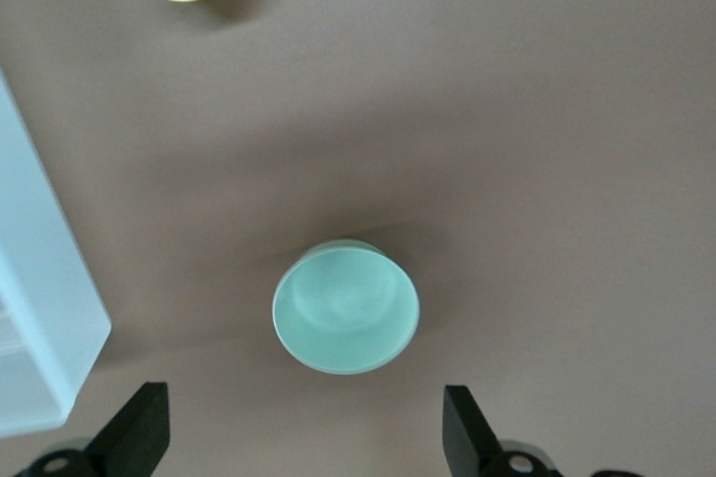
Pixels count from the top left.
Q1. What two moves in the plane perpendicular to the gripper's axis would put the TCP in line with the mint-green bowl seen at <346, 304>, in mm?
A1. 18 millimetres to the right, 41 millimetres down

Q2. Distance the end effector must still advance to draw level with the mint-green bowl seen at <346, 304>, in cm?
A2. 26 centimetres

